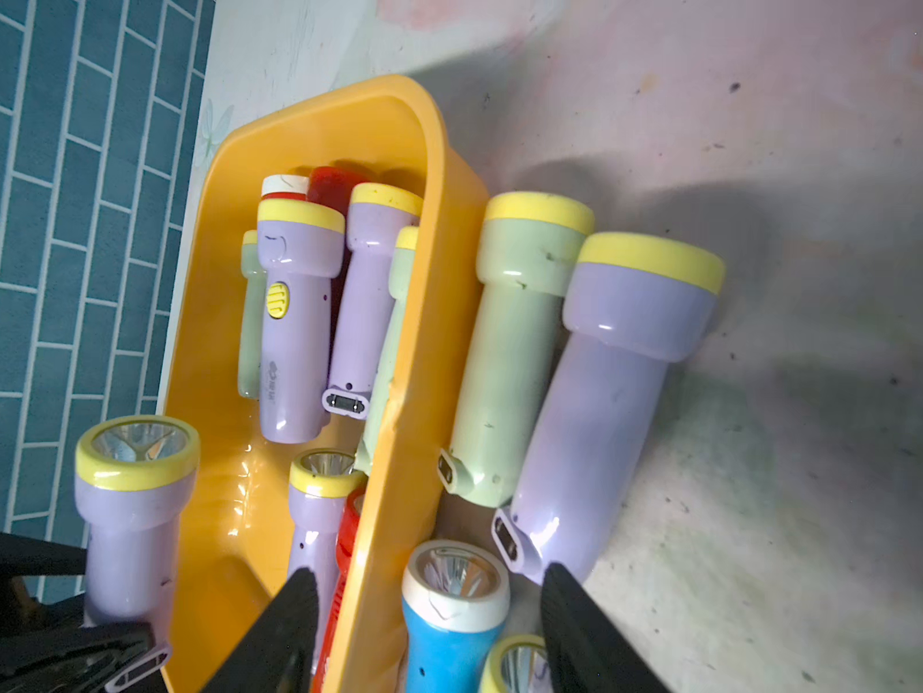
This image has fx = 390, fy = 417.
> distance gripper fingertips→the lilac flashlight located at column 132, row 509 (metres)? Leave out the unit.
0.143
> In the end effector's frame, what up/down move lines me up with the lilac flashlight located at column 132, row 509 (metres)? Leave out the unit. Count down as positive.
0.040
